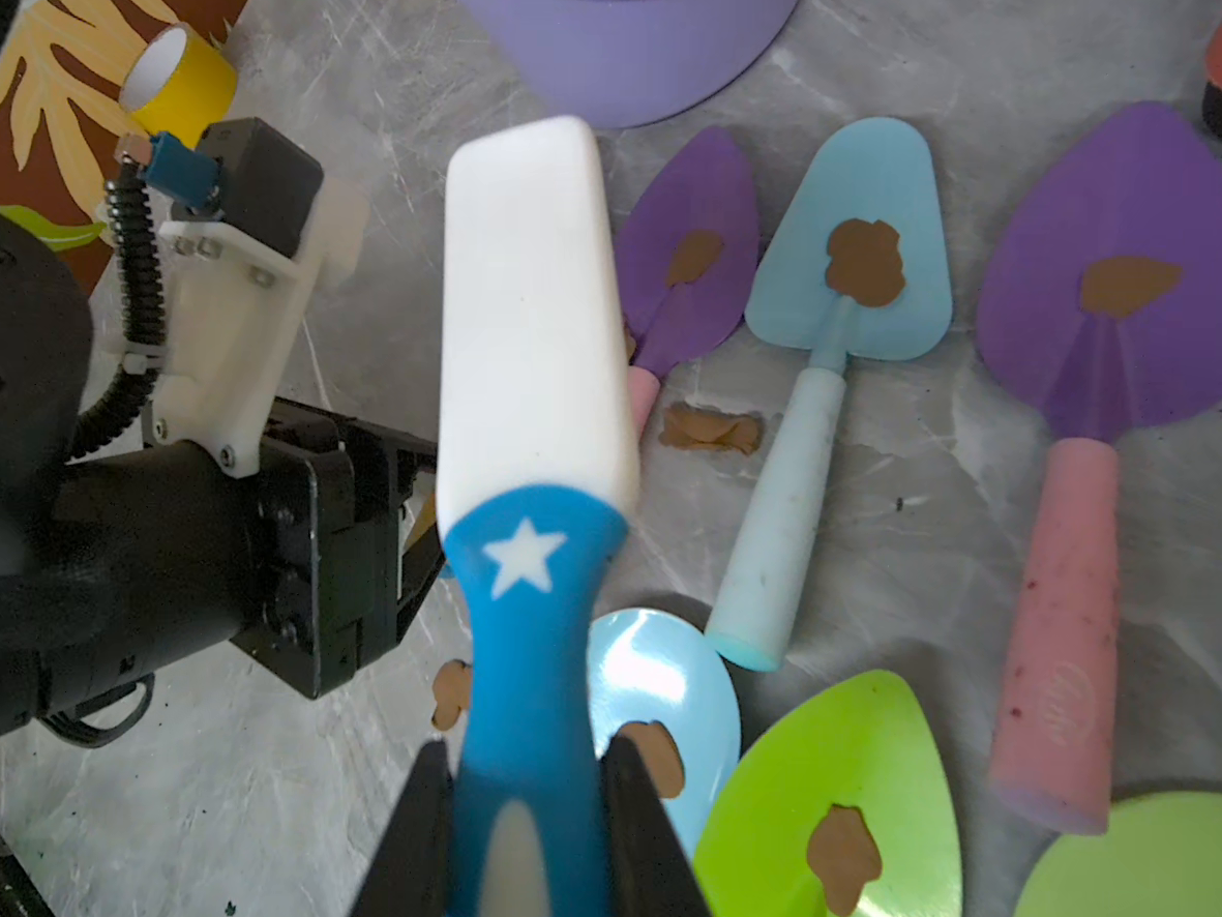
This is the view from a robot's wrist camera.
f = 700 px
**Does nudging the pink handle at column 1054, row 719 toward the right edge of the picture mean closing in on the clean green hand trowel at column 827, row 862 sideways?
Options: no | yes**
no

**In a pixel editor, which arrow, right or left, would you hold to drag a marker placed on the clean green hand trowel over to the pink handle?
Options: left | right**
right

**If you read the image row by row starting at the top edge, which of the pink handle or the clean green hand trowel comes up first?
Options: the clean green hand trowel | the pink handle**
the pink handle

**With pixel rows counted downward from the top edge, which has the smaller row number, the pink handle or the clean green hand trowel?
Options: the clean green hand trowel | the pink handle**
the pink handle

